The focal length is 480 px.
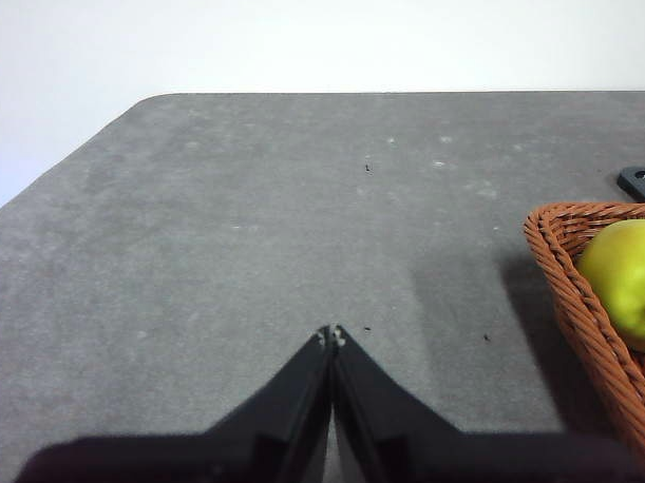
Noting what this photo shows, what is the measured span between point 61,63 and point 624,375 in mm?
791

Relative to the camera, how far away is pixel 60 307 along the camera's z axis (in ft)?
1.071

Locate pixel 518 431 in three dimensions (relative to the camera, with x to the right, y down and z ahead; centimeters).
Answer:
(9.8, 9.5, 23.8)

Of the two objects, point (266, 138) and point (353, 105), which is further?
point (353, 105)

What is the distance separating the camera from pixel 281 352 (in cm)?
28.7

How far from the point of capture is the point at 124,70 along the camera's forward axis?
28.17 inches

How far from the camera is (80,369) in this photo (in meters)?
0.280

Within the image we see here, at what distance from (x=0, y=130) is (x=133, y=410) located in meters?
0.702

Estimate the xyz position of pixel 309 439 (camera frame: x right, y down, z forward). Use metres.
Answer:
(-0.002, 0.038, 0.093)

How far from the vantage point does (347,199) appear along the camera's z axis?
0.449 m

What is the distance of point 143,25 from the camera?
68.5 cm

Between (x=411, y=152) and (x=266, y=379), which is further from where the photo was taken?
(x=411, y=152)

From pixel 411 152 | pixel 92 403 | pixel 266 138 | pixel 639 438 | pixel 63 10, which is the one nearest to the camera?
pixel 639 438

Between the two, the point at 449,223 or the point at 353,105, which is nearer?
the point at 449,223

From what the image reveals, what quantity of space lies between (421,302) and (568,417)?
0.110m

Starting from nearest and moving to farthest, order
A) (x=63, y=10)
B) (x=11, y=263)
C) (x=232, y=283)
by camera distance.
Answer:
(x=232, y=283) < (x=11, y=263) < (x=63, y=10)

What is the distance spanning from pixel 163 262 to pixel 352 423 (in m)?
0.305

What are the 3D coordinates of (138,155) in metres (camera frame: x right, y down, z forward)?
(-0.208, -0.098, 0.551)

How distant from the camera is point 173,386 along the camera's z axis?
10.53 inches

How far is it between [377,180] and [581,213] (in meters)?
0.217

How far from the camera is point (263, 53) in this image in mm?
700

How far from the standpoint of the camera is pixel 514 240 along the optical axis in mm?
383

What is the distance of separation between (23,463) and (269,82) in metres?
0.604
